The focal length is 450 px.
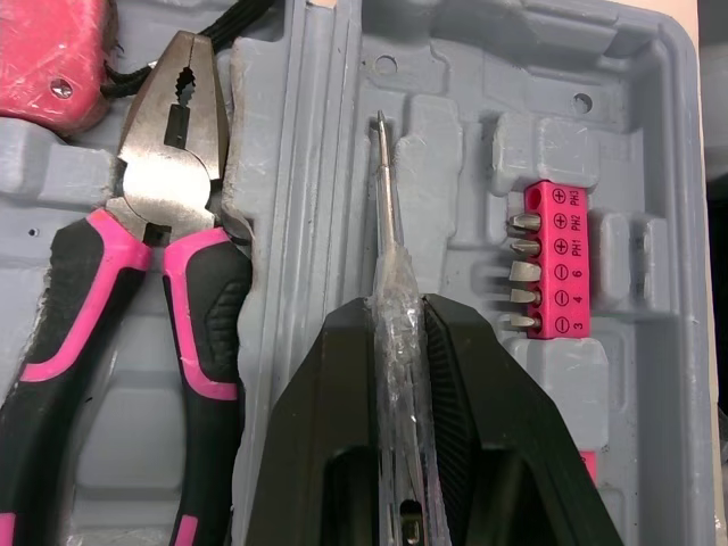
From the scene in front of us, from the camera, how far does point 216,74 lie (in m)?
0.124

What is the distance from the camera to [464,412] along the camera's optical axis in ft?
0.209

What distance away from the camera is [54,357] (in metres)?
0.105

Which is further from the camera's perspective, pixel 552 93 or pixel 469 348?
pixel 552 93

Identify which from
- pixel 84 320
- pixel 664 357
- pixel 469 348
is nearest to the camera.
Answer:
pixel 469 348

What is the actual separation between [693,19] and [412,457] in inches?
7.87

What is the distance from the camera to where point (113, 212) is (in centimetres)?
11.3

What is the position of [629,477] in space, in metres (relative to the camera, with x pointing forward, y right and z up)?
(0.138, 0.083, -0.063)

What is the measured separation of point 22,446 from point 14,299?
36 mm

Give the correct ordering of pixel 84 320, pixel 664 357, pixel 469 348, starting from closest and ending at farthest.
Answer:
pixel 469 348, pixel 84 320, pixel 664 357

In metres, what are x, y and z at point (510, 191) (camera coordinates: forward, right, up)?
(0.136, 0.045, 0.025)

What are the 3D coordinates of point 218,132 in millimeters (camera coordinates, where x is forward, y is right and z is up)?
(122, -40, 39)

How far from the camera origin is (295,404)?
0.069 metres

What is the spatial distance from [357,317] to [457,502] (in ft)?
0.123

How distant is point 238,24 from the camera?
0.426ft

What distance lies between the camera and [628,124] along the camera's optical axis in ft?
0.502

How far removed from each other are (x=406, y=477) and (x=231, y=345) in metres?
0.060

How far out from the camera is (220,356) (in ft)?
0.376

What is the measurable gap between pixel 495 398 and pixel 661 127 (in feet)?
0.434

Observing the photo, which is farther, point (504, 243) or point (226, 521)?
point (504, 243)

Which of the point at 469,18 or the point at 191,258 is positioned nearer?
the point at 191,258

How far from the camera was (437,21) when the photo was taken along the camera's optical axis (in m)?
0.142

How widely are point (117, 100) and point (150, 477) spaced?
0.104m
